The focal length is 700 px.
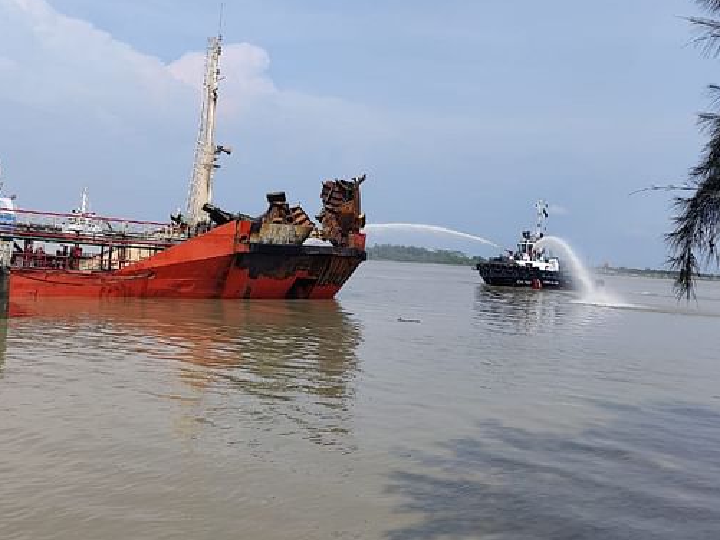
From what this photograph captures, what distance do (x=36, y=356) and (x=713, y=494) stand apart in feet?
37.4

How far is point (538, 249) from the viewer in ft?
208

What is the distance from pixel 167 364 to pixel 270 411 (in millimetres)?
4162

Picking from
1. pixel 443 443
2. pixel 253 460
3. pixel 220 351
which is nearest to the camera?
pixel 253 460

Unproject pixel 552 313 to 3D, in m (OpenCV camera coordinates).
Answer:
(9.53, 2.18, 34.89)

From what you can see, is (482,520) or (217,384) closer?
(482,520)

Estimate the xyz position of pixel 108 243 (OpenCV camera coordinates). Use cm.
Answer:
(-1016, -107, 2781)

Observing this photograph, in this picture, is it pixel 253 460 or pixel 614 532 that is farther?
pixel 253 460

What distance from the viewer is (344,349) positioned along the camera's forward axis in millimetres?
17146

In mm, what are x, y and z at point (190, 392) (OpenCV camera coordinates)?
(-2616, 1891, 10669)

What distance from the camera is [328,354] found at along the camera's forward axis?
52.8 ft

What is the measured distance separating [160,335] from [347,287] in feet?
118

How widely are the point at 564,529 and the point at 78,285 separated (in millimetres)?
22592

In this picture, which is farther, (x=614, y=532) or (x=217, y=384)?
(x=217, y=384)

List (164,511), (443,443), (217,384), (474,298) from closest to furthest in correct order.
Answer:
(164,511), (443,443), (217,384), (474,298)

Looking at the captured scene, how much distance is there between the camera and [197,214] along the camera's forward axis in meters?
33.1

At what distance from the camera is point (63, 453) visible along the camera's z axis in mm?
7156

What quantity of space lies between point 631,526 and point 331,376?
293 inches

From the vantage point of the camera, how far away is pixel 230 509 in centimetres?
593

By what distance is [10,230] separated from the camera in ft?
86.2

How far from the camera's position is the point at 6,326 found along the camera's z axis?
17.2 m

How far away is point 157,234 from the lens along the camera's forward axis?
103 feet

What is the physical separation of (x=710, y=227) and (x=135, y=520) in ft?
15.2
